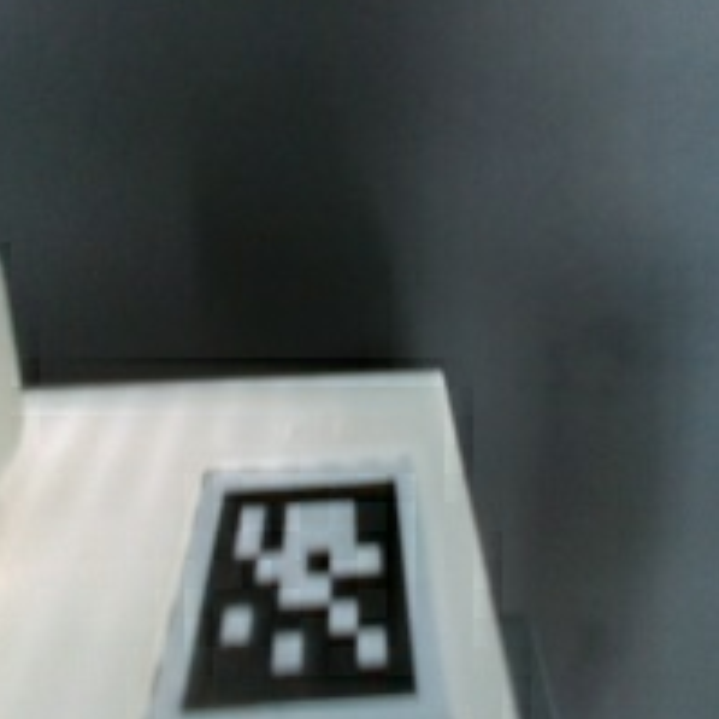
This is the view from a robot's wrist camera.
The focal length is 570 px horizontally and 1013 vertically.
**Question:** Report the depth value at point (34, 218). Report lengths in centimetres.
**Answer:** 8.2 cm.

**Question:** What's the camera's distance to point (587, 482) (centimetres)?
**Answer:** 9.6 cm.

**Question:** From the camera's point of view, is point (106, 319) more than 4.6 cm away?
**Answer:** Yes.

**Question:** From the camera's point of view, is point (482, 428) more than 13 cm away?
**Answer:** No.

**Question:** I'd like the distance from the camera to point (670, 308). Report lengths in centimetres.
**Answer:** 9.0 cm.

